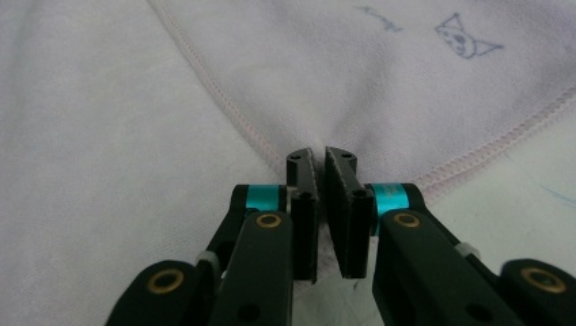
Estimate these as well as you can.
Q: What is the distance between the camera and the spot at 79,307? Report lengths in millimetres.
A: 125 millimeters.
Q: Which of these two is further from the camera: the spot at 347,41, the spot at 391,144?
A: The spot at 347,41.
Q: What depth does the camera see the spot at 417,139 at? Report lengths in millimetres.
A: 124 millimeters.
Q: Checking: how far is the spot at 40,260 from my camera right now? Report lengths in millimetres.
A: 134 millimeters.
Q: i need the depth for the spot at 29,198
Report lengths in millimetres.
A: 147 millimeters.
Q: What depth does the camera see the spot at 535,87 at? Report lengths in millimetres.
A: 143 millimeters.
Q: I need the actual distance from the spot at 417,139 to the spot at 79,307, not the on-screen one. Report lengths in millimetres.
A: 161 millimeters.
